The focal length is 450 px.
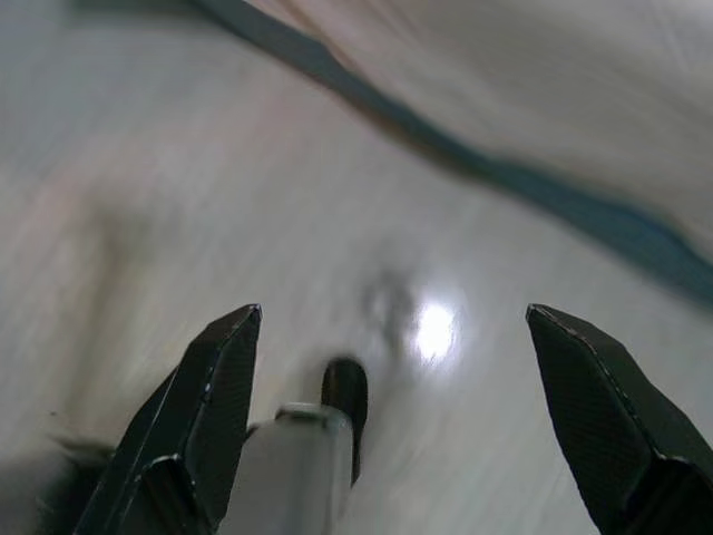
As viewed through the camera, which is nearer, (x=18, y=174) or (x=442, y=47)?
(x=442, y=47)

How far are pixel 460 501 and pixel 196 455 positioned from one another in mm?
646

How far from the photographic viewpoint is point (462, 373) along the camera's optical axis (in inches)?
25.51

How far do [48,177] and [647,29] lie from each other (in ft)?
3.20

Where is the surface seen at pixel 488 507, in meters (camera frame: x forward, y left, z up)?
(0.613, -0.180, -0.339)

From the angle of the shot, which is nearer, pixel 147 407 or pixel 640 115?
pixel 147 407

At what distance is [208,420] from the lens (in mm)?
76

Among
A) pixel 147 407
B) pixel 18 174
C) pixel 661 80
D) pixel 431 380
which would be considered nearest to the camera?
pixel 147 407

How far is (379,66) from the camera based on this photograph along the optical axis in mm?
538

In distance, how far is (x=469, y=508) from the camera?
0.61 metres

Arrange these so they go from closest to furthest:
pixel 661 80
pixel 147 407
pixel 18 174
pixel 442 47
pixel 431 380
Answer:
pixel 147 407
pixel 661 80
pixel 442 47
pixel 431 380
pixel 18 174

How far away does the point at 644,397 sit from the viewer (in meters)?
0.07

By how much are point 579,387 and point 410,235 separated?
2.015 feet

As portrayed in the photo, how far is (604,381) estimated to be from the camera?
0.08 metres

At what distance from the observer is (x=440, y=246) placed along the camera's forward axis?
687 millimetres

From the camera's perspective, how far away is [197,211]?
0.76 meters

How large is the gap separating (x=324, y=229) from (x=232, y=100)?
32.5 cm

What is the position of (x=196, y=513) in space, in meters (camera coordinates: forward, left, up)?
(0.070, 0.026, -0.040)

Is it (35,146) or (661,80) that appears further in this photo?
(35,146)

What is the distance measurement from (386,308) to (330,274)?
0.10 meters

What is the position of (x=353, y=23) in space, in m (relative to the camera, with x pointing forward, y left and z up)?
(0.500, 0.005, 0.266)

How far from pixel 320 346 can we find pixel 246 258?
18.6 cm

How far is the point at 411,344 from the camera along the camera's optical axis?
2.178 feet
